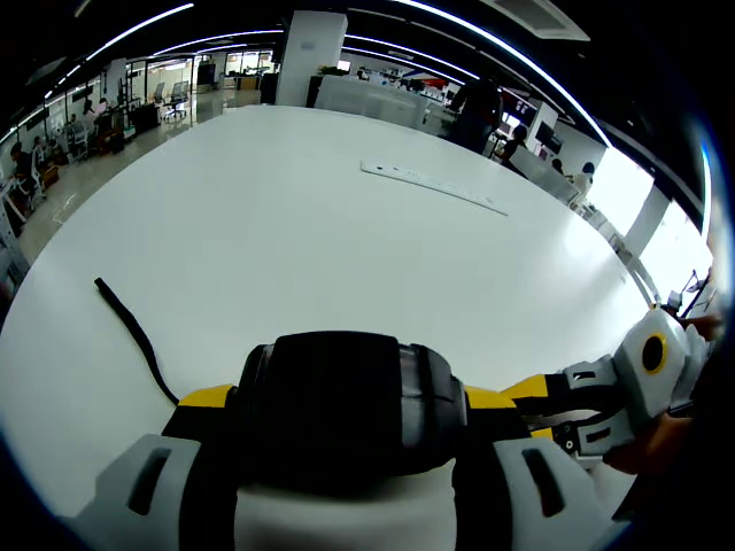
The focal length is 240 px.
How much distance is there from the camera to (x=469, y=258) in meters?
0.25

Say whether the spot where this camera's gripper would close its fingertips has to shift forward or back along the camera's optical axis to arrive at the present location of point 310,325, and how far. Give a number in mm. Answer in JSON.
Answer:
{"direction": "forward", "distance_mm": 41}

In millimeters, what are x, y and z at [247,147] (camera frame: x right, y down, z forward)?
(-194, -231, 349)

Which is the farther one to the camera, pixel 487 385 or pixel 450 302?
pixel 450 302

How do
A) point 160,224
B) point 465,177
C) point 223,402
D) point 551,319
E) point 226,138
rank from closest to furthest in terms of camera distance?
1. point 223,402
2. point 160,224
3. point 551,319
4. point 226,138
5. point 465,177

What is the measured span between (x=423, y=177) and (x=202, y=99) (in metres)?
5.31

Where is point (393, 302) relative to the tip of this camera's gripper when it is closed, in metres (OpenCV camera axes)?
(0.024, -0.040, 0.070)

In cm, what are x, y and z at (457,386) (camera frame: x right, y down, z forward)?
(3.5, 3.7, 7.4)

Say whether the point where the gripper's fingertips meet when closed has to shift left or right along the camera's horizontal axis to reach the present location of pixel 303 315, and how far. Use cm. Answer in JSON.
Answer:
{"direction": "left", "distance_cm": 4.0}

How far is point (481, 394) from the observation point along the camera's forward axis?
0.09m

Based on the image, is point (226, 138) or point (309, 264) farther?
point (226, 138)

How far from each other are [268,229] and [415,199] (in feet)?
0.69

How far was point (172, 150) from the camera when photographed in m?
0.31

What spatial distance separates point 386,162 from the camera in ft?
1.34

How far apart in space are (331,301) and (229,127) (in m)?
0.54

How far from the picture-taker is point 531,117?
2199 millimetres

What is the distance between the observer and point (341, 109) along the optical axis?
800 millimetres

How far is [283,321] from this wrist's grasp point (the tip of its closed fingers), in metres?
0.07

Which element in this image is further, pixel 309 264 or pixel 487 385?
pixel 309 264

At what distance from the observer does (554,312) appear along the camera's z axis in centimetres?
23.0

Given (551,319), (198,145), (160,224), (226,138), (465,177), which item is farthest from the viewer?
(465,177)

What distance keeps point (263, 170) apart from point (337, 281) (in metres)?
0.22

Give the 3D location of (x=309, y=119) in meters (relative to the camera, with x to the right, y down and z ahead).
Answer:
(-0.137, -0.450, 0.570)

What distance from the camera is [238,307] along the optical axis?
152 millimetres

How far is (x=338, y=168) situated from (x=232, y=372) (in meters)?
0.32

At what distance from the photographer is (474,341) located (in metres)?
0.18

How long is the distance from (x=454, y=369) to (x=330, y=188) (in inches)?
9.64
